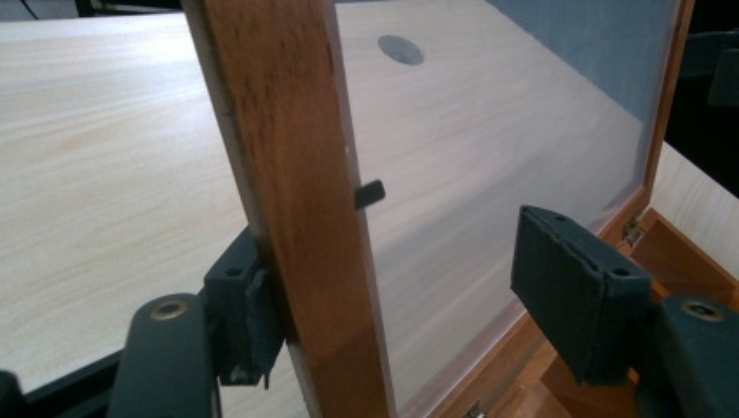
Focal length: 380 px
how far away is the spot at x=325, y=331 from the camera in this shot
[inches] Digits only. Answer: 3
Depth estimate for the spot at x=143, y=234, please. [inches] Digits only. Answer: 7
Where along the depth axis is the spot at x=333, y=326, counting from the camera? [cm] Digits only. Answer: 7
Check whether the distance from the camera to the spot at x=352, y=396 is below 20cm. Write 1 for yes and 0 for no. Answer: 1
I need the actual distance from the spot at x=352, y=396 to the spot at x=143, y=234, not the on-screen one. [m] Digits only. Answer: 0.15
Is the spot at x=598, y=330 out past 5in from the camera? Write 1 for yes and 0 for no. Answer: 0
